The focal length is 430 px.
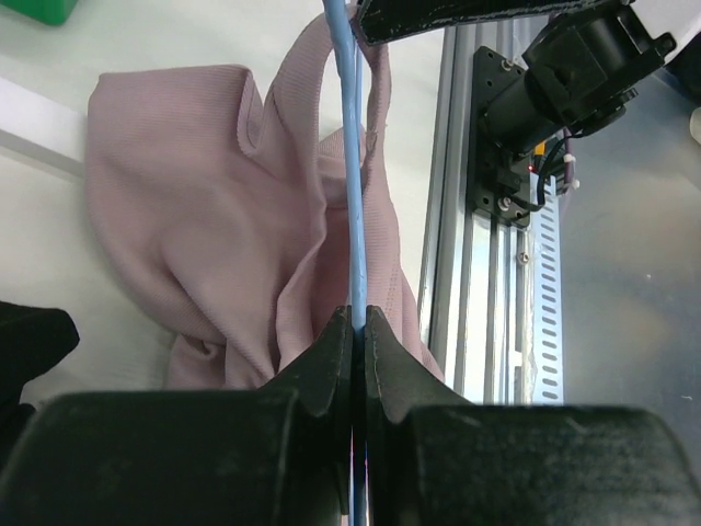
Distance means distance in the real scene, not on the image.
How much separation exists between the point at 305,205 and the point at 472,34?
0.35 m

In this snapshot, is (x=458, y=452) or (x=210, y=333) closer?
(x=458, y=452)

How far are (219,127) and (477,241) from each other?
0.24 m

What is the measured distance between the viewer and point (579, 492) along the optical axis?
0.03 meters

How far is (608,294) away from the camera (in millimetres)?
444

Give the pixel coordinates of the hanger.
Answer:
(351,164)

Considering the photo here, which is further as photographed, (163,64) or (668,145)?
(668,145)

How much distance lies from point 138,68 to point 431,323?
0.913 ft

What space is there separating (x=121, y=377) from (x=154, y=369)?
0.056ft

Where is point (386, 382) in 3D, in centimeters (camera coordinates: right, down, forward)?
(0.6, 2.3, 8.4)

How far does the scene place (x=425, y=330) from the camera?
13.21 inches

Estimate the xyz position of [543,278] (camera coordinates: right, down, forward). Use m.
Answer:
(0.178, 0.014, 0.405)

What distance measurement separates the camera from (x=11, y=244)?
226mm

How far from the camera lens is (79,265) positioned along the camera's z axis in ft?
0.78

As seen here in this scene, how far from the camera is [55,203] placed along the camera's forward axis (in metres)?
0.24

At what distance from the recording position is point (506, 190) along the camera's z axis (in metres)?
0.40

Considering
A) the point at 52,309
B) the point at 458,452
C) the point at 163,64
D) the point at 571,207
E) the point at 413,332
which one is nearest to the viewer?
the point at 458,452

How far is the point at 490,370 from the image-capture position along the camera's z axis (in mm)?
349
